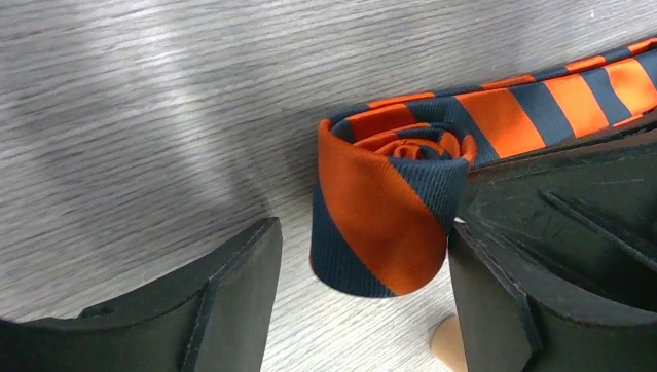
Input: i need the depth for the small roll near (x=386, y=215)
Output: 12 cm.
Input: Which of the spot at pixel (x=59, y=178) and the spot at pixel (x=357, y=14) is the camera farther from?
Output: The spot at pixel (x=357, y=14).
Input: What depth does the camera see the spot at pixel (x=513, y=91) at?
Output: 19 cm.
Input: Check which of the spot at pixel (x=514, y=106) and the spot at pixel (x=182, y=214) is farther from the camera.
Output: The spot at pixel (x=514, y=106).
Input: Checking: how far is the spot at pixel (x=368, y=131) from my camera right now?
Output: 15 cm.
